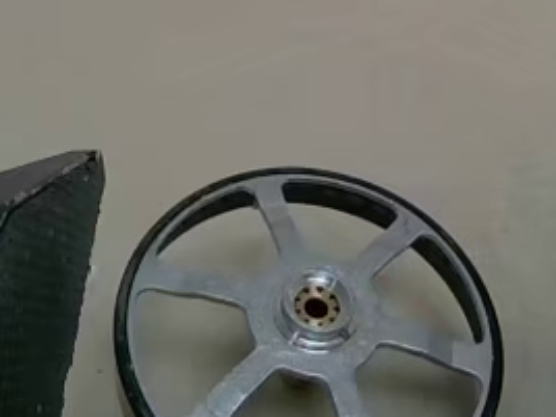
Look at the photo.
Question: Tell me the distance from the viewpoint to the spoked rotor at (310, 337).
Options: 8.8 centimetres | 16.2 centimetres
Answer: 16.2 centimetres

Question: Who's farther from the camera here, the spot at (536, 272) or the spot at (409, 88)?
Options: the spot at (536, 272) | the spot at (409, 88)
Answer: the spot at (409, 88)

Question: Is the spot at (295, 343) less than 9 centimetres away from where the picture was taken?
Options: Yes | No
Answer: No

Question: Distance of the spot at (393, 59) from the lens?
Options: 3.6 centimetres | 15.1 centimetres | 7.4 centimetres | 30.7 centimetres
Answer: 30.7 centimetres

Question: How far from the camera would you say the spot at (52, 162) is?
Options: 9.4 centimetres | 4.5 centimetres
Answer: 9.4 centimetres

Question: distance from camera to the spot at (25, 380)?
Options: 14.8 centimetres | 7.8 centimetres
Answer: 7.8 centimetres

